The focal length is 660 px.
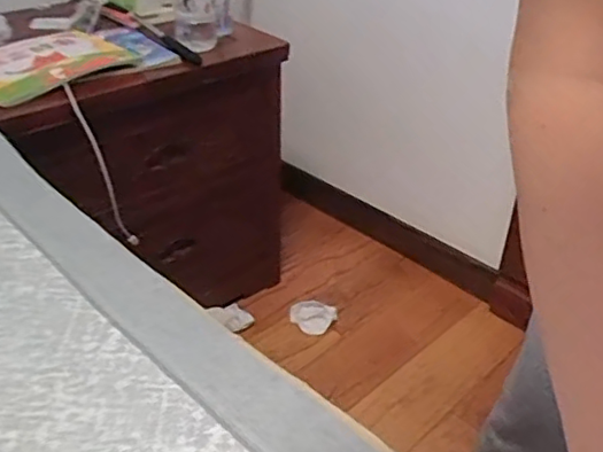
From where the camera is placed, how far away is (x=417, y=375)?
118.8cm

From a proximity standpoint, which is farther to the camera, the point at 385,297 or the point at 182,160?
the point at 385,297

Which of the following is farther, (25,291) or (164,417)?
(25,291)

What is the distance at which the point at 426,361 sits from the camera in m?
1.217

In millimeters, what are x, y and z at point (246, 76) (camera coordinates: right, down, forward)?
(-90, -249, 1112)

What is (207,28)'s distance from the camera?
1.108 meters

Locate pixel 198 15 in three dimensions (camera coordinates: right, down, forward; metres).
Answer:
(-0.162, -0.334, 1.065)

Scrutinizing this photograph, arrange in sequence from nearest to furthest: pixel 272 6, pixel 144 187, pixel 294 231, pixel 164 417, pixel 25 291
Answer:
1. pixel 164 417
2. pixel 25 291
3. pixel 144 187
4. pixel 272 6
5. pixel 294 231

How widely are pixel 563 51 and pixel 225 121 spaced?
0.928m

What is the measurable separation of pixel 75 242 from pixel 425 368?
30.33 inches

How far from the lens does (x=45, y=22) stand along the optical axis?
1.176 m

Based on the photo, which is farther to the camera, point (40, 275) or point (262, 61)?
point (262, 61)

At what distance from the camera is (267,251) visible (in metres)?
1.348

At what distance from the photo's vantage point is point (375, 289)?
1.416 metres

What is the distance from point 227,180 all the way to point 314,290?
13.77 inches

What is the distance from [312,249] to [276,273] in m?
0.163

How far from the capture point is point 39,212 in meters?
0.651

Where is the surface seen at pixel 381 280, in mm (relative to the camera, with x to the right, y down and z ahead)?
(179, 121, 1446)

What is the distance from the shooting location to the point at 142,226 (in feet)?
3.663

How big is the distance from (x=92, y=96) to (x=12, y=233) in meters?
0.370

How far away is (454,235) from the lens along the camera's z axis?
129.6 cm

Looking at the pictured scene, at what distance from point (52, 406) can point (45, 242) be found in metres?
0.206

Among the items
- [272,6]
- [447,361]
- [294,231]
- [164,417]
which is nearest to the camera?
[164,417]
